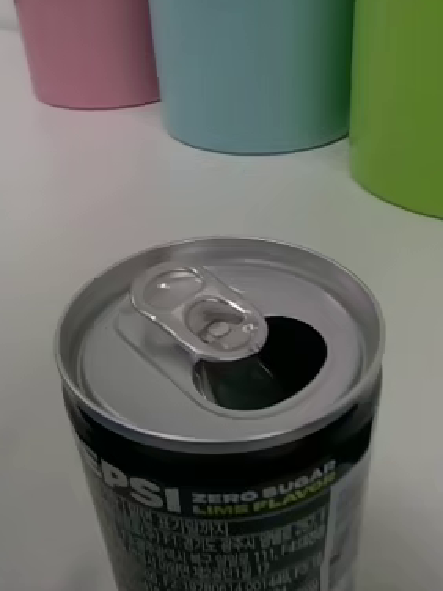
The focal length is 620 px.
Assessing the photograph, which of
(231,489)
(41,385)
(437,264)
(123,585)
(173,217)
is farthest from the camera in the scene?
(173,217)

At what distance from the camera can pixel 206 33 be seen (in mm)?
384

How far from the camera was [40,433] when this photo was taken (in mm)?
221

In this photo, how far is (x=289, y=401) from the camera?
0.087 meters

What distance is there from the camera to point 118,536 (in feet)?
0.325

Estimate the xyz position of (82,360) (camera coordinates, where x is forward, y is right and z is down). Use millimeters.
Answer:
(96, -22, 10)

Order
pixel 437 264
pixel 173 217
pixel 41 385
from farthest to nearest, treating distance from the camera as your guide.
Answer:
pixel 173 217, pixel 437 264, pixel 41 385

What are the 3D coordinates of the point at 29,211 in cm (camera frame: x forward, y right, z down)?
(36.7, -11.5, -5.0)

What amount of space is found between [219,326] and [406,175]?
0.879 feet

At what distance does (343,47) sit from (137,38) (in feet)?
0.586

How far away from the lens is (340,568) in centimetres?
11.0

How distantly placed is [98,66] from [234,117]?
0.153 meters

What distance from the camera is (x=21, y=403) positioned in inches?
9.19

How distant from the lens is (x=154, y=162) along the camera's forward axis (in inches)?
16.51

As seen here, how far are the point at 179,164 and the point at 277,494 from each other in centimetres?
35.1

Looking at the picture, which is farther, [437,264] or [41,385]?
[437,264]

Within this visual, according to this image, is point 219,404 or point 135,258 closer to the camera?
point 219,404

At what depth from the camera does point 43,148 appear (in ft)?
1.478

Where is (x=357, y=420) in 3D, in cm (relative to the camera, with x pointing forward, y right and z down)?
(9.1, 2.0, 1.8)

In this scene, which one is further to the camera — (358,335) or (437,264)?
(437,264)

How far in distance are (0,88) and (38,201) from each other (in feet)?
0.885

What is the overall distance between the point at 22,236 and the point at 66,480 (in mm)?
177

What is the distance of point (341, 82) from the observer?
0.409m
